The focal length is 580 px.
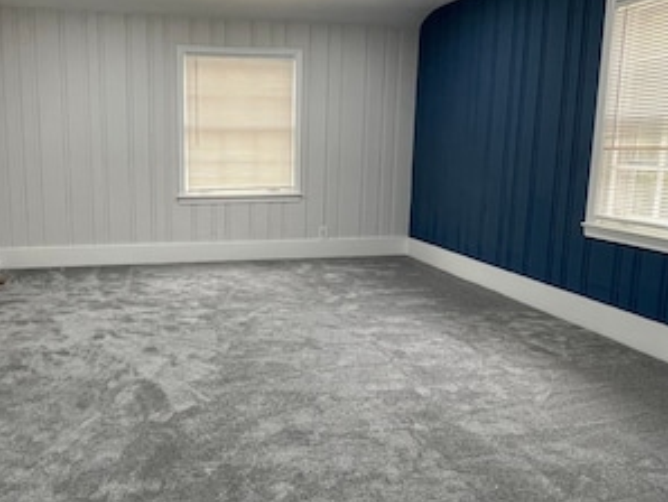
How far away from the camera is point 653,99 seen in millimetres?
3579

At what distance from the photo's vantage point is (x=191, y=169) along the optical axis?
5739 mm

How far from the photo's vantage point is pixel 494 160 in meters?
4.97

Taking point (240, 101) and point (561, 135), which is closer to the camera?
point (561, 135)

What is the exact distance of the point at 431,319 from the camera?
4.11 metres

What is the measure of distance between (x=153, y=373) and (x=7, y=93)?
3.60 metres

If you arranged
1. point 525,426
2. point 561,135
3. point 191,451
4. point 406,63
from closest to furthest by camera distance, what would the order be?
point 191,451 < point 525,426 < point 561,135 < point 406,63

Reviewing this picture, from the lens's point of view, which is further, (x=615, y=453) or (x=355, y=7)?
(x=355, y=7)

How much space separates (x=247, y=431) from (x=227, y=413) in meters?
0.19

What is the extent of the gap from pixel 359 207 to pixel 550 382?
3.55m

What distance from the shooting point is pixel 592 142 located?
13.0 ft

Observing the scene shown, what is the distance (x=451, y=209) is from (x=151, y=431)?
3.94m

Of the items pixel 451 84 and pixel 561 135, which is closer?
pixel 561 135

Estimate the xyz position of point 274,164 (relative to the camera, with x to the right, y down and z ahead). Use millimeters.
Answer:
(-663, -910, 6022)

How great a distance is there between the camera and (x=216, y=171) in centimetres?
584

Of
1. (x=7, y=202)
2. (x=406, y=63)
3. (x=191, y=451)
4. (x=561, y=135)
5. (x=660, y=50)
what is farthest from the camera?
(x=406, y=63)

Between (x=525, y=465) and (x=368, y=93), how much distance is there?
181 inches

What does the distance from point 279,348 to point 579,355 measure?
5.66 feet

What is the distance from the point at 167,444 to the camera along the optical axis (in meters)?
2.25

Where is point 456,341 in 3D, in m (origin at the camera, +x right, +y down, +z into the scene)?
(0.71, 0.55, 3.67)

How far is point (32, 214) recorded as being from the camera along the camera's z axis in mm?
5257

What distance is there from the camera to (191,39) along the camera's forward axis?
18.0 ft

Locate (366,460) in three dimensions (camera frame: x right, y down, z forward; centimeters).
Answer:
(10, 79, 224)
